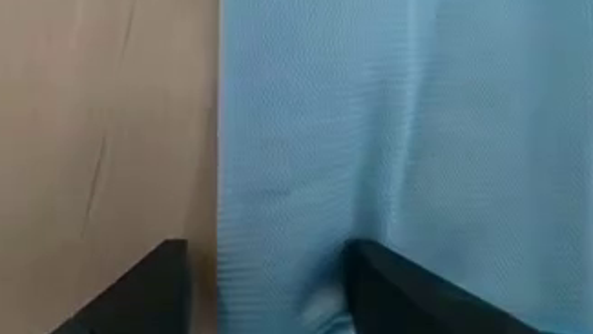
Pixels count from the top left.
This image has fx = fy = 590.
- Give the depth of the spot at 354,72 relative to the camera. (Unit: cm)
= 11
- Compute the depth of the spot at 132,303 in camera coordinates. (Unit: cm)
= 8
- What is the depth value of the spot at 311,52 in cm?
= 11
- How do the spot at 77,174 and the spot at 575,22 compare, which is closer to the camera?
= spot at 77,174
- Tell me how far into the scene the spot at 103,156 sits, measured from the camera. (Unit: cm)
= 10
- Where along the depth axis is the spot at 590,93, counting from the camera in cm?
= 12
